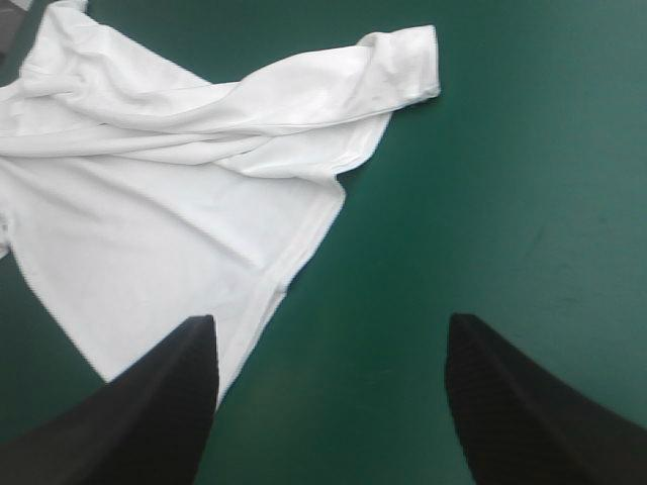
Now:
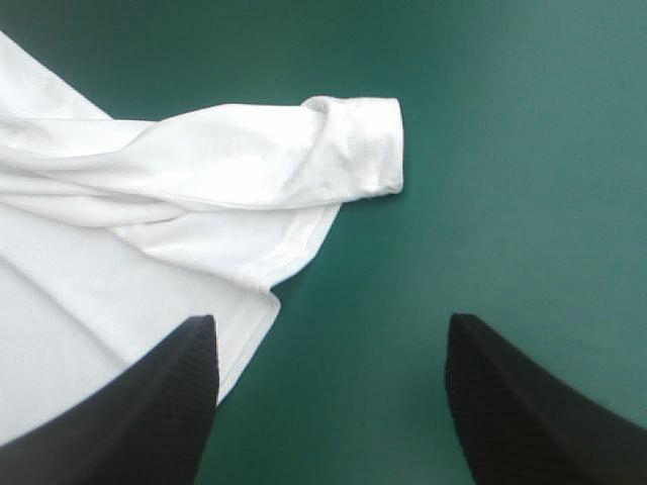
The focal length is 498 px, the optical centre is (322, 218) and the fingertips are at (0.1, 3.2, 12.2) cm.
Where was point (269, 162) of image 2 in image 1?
[332, 89]
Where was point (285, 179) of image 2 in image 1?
[345, 99]
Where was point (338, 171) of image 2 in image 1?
[385, 86]
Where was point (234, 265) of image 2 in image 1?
[309, 168]
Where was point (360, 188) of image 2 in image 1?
[404, 97]
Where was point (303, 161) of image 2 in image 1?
[358, 82]
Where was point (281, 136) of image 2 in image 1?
[341, 68]
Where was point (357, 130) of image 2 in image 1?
[399, 52]
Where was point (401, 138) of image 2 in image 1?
[436, 52]
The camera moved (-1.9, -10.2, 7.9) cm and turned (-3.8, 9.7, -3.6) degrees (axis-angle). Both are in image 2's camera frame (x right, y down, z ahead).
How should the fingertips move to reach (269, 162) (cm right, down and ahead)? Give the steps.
In image 1: (332, 89)
Lens distortion: small
Without the rotation = (332, 89) rotated by (3.8, -9.7, 3.6) degrees = (256, 50)
Shift in y = 50 - 162 = -112 px
Pixels from centre = 50 - 218 = -168 px
Depth = (focal length * move down - pixels from centre * move ahead) / shift = (498 * (-10.2) - (-168) * 7.9) / (-112) = (-5079.6 - (-1327.2)) / (-112) = -3752.4 / (-112) = 33.5 cm
Right of the camera = (x - centre x) * depth / focal length = (269 - 322) * 33.5 / 498 = -3.6 cm
Down from the camera = (y - centre y) * depth / focal length = (162 - 218) * 33.5 / 498 = -3.8 cm
From the fingertips = (right, down, depth) - fingertips = (-3.6, -3.8, 33.5) - (0.1, 3.2, 12.2) = (-3.7, -7.0, 21.3) cm
Is that point where the fingertips would close? no
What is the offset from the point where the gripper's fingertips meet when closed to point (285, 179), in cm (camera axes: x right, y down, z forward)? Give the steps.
In image 1: (345, 99)
Lens distortion: small
Without the rotation = (345, 99) rotated by (3.8, -9.7, 3.6) degrees = (269, 62)
Shift in y = 62 - 179 = -117 px
Pixels from centre = 62 - 218 = -156 px
Depth = (focal length * move down - pixels from centre * move ahead) / shift = (498 * (-10.2) - (-156) * 7.9) / (-117) = (-5079.6 - (-1232.4)) / (-117) = -3847.2 / (-117) = 32.9 cm
Right of the camera = (x - centre x) * depth / focal length = (285 - 322) * 32.9 / 498 = -2.4 cm
Down from the camera = (y - centre y) * depth / focal length = (179 - 218) * 32.9 / 498 = -2.6 cm
From the fingertips = (right, down, depth) - fingertips = (-2.4, -2.6, 32.9) - (0.1, 3.2, 12.2) = (-2.5, -5.8, 20.7) cm
Is that point where the fingertips would close? no
